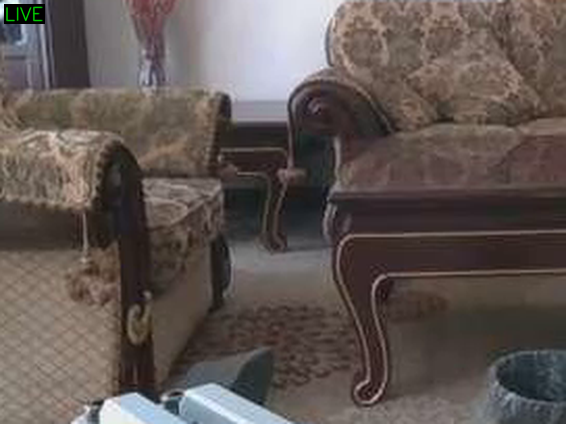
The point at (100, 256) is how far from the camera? 1.59 metres
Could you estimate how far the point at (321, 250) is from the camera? 3.04 metres
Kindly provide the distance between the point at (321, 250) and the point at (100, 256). 1.53 metres
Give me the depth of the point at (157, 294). 1.92 metres
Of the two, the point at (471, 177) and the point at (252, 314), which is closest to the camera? the point at (471, 177)
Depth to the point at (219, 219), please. 2.24 metres
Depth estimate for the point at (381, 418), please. 1.82 metres
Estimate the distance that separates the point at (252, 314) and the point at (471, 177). 0.94 metres
